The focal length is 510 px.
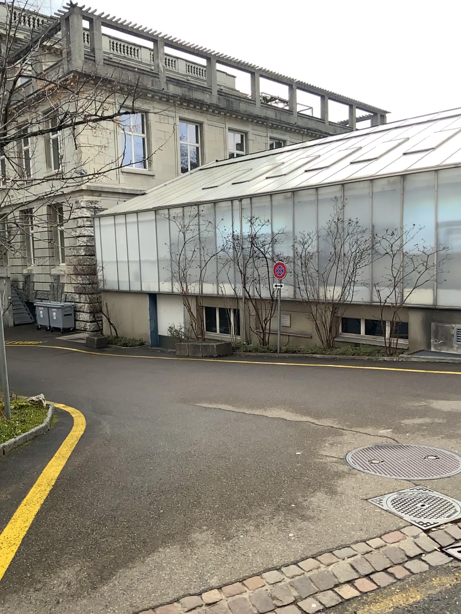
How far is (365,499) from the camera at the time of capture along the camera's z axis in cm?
348

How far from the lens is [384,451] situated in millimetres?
4457

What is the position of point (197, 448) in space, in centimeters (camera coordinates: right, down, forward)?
(-30, 138, 475)

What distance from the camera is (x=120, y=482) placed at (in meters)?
3.93

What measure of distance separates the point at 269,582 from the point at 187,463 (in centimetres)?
189

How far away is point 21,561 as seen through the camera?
2.81m

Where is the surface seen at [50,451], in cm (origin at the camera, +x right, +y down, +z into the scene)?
(-166, 140, 474)

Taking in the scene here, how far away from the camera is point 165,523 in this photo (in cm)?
320

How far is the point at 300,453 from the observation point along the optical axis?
448 centimetres

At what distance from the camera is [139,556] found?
9.22ft

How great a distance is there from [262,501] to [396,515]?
0.88 metres

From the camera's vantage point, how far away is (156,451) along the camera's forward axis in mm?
4695

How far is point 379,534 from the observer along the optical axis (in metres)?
3.00

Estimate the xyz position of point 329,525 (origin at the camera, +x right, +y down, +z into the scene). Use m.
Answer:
(0.61, 1.38, 3.12)
